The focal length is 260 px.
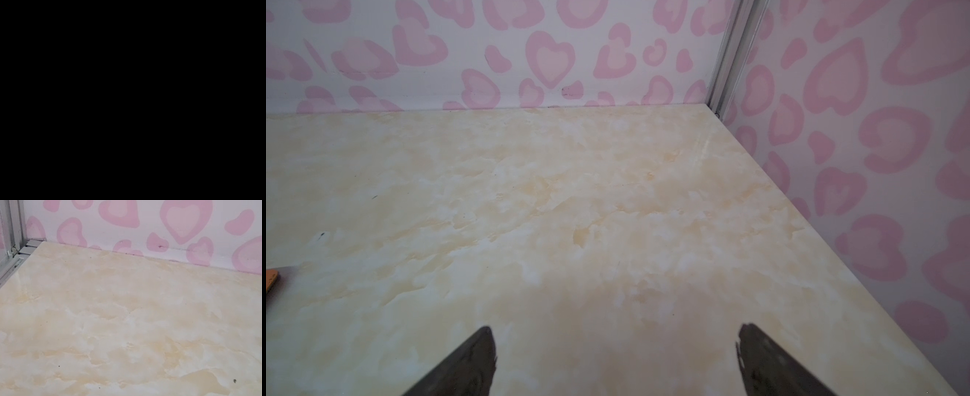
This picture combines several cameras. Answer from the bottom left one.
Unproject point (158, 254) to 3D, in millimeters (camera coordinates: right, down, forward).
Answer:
(41, -67, 479)

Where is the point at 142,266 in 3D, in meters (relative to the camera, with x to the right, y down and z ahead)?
(0.012, -0.044, 0.422)

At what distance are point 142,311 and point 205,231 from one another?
192 millimetres

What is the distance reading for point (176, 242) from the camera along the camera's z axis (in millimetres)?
468

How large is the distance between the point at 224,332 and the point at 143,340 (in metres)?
0.095

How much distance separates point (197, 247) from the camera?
18.43 inches

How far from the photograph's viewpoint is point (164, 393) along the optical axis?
0.243m

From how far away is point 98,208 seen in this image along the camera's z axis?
45.3 centimetres

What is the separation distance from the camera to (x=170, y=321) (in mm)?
325

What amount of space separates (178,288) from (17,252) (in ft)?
0.971

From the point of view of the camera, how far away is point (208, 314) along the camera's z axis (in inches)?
13.59

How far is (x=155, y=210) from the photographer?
0.446 metres

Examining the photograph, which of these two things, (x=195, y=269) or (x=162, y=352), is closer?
(x=162, y=352)

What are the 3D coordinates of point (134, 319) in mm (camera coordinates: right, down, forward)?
(1, 25, 319)

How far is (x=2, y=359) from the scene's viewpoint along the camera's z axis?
0.783 feet

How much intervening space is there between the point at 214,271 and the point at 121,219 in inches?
6.57

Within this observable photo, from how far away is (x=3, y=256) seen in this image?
452mm

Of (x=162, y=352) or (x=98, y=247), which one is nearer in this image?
(x=162, y=352)

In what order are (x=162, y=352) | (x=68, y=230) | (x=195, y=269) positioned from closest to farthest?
(x=162, y=352)
(x=195, y=269)
(x=68, y=230)

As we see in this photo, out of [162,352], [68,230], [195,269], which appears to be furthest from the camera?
[68,230]

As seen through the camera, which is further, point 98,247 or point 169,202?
point 98,247

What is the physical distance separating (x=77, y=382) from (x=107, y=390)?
0.029m

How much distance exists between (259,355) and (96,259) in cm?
25.2
